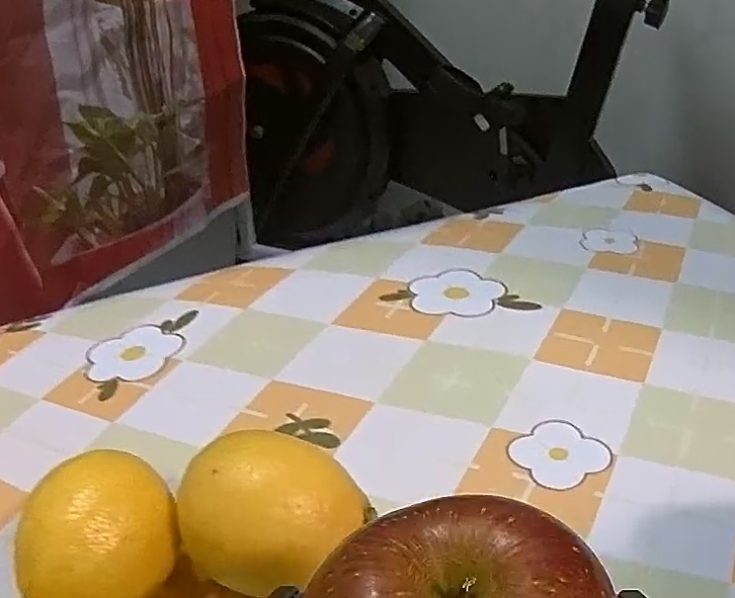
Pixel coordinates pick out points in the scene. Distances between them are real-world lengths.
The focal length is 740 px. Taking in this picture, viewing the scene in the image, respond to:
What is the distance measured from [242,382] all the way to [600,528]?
0.610 feet

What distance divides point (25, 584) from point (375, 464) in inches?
5.84

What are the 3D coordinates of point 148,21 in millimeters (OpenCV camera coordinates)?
(-347, -444, 1074)

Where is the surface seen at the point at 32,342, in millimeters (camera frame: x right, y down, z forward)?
(-204, 19, 417)

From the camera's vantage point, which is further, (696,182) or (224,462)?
(696,182)

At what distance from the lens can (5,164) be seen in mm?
912

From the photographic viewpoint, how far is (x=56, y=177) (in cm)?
99.5

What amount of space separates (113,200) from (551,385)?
93.0 centimetres

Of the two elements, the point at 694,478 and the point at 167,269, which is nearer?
the point at 694,478

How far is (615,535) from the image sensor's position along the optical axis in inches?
9.93

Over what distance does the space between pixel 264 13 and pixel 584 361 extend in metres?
1.15

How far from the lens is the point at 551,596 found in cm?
11.6

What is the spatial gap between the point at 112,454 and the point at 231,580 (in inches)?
2.38

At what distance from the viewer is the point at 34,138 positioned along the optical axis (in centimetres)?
94.7

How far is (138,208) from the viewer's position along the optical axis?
115.0 cm

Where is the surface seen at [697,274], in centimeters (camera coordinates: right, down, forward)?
(20.1, -2.0, 42.5)

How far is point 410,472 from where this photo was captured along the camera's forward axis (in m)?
0.29

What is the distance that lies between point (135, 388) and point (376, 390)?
124 mm

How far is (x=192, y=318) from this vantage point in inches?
16.47

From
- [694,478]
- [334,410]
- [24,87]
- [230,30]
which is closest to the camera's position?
[694,478]

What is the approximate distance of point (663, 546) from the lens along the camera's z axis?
0.24m

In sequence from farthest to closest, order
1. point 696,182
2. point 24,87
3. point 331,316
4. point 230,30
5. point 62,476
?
point 696,182, point 230,30, point 24,87, point 331,316, point 62,476

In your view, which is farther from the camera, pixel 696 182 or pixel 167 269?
pixel 696 182
